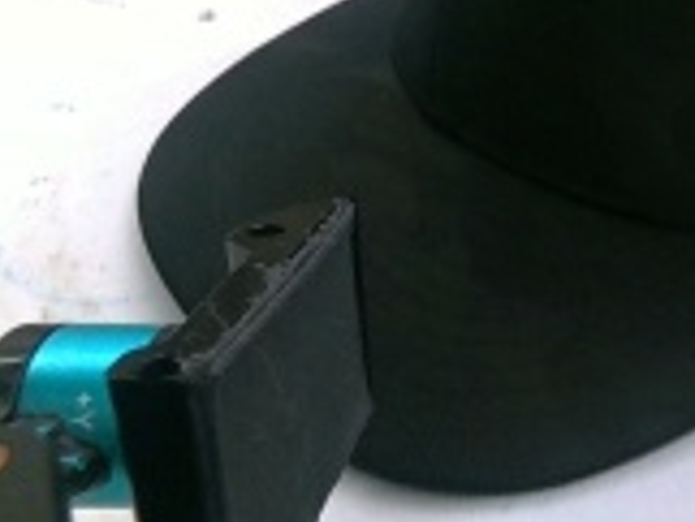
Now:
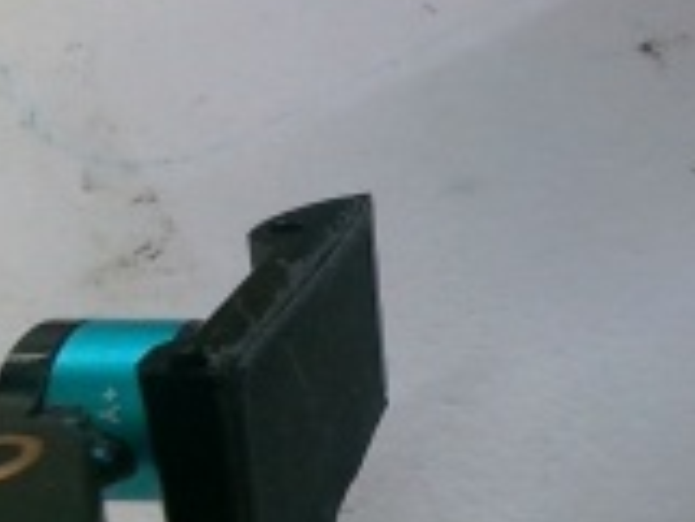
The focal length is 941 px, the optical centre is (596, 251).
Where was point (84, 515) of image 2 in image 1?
on the gripper
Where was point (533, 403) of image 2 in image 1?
out of view
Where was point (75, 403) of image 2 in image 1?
on the gripper
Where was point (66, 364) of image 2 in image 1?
on the gripper
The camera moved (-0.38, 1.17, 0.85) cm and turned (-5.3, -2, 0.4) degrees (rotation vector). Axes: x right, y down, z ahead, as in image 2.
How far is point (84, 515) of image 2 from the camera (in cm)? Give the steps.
Same point in image 1: it moves with the camera, so can't triangulate
Estimated depth ≈ 6.2 cm
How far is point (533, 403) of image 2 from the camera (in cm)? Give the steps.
Same point in image 1: out of view, so can't triangulate
Estimated depth ≈ 15.6 cm
